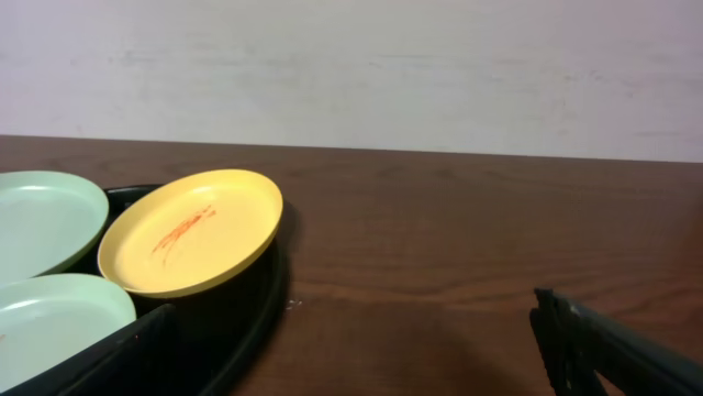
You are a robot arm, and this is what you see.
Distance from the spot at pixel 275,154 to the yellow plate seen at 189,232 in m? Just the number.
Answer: 0.248
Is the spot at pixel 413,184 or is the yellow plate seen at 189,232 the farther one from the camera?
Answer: spot at pixel 413,184
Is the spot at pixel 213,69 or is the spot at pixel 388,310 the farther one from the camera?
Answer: spot at pixel 213,69
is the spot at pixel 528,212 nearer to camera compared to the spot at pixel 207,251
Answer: no
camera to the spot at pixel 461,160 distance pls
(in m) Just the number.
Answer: 0.592
